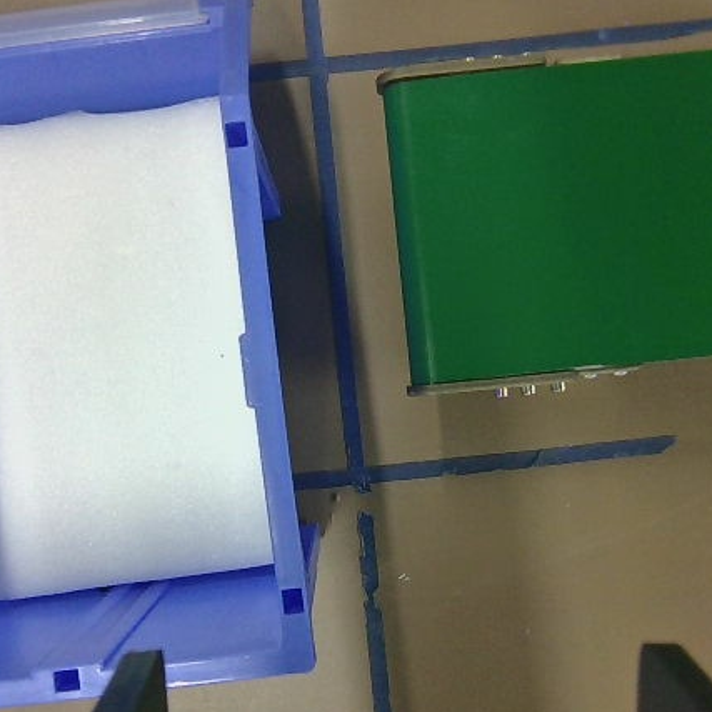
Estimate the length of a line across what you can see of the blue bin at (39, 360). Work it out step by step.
Actual size ≈ 30.7 cm
Opposite edges: (3, 47), (79, 696)
Size in the image = √((79 − 3)² + (696 − 47)²) = 653 px
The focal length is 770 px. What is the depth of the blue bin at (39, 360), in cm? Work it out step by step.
Distance from the camera = focal length × actual size ÷ size in the image = 770 × 30.7 ÷ 653 = 36.2 cm
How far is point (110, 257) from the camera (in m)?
0.411
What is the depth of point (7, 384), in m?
0.411
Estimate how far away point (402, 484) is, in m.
0.445
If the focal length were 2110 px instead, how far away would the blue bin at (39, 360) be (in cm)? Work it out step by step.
Distance from the camera = focal length × actual size ÷ size in the image = 2110 × 30.7 ÷ 653 = 99.2 cm
